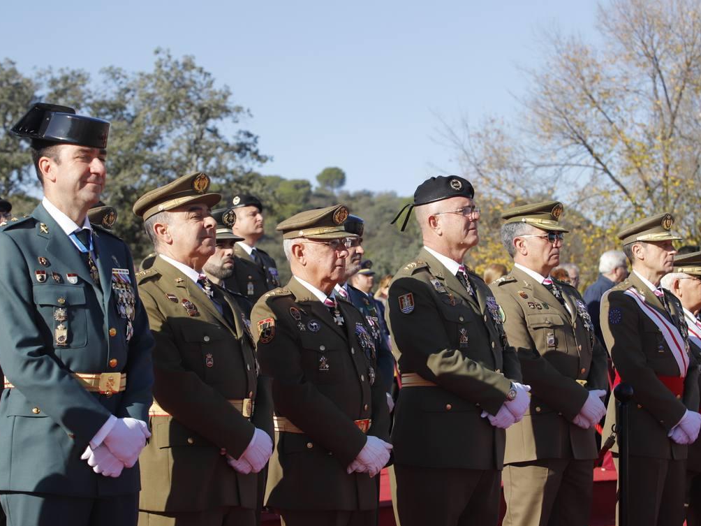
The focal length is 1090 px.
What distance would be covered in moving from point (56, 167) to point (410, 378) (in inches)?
83.7

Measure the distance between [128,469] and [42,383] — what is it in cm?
45

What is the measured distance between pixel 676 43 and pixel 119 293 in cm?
2061

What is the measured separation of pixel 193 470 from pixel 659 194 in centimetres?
1805

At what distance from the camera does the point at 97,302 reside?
349cm

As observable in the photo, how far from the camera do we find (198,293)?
4335 mm

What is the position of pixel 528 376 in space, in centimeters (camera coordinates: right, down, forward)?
(89, 57, 542)

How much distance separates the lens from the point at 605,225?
21050mm

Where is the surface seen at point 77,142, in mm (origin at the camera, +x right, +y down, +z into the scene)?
(-869, -382, 3505)

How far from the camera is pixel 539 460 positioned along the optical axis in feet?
17.8

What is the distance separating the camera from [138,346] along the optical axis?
3669 mm

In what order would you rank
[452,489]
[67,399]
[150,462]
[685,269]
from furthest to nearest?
[685,269] > [452,489] > [150,462] > [67,399]

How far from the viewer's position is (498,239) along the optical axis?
71.2ft

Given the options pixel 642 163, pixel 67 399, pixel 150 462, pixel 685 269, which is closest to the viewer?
pixel 67 399

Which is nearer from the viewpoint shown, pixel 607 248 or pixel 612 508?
pixel 612 508

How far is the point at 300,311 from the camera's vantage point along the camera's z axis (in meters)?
4.61

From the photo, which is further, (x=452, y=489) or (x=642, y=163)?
(x=642, y=163)

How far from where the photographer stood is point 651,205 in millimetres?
20860

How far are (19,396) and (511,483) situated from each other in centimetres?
286

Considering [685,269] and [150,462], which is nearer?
[150,462]

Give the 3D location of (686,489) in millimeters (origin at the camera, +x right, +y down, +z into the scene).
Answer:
(1929, 1298, 6187)

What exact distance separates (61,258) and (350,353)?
5.12 feet

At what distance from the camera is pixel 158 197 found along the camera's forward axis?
173 inches
